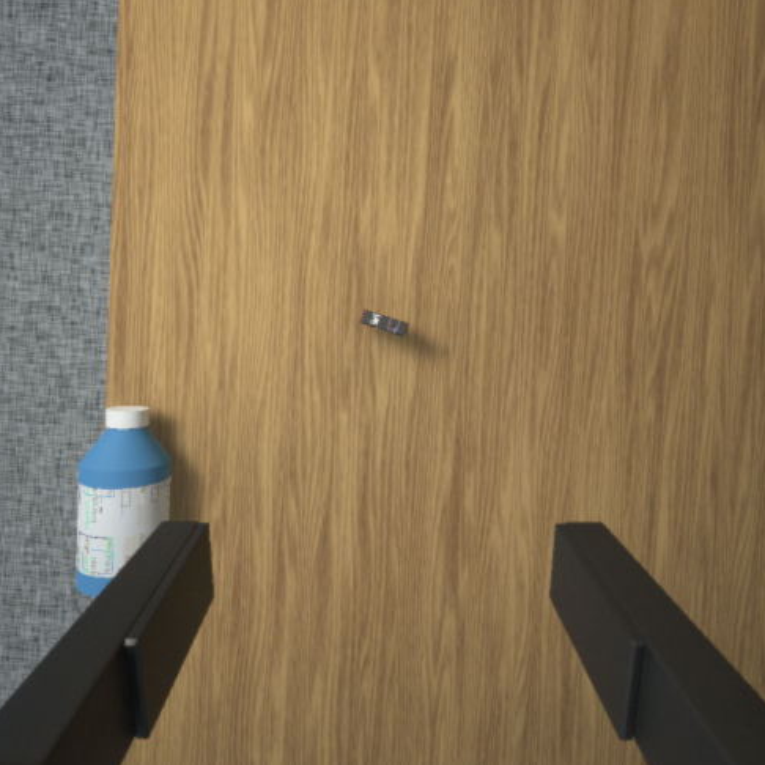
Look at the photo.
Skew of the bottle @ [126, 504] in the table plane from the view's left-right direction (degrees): 87°
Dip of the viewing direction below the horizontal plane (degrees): 85°
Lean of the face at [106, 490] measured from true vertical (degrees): 87°
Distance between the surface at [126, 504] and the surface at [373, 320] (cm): 22.5 cm
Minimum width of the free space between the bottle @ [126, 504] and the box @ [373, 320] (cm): 18.0 cm
